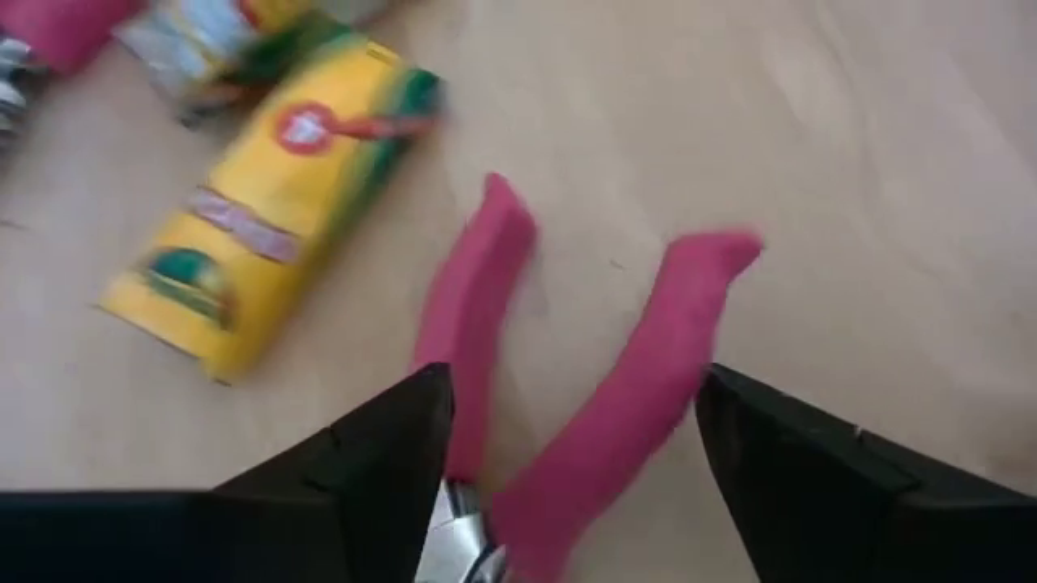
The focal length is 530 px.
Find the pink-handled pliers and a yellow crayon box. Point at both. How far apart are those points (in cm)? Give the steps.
Pink-handled pliers: at (509, 536), depth ≈ 9.6 cm
Yellow crayon box: at (211, 290), depth ≈ 11.1 cm
Gap in the image plane ≈ 7.8 cm
Depth gap = 11.1 - 9.6 = 1.5 cm
Distance = sqrt(gap in the image plane^2 + depth gap^2) = sqrt(7.8^2 + 1.5^2) = 7.9 cm
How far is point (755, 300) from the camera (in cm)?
11.5
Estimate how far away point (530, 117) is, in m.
0.13
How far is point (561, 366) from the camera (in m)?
0.11
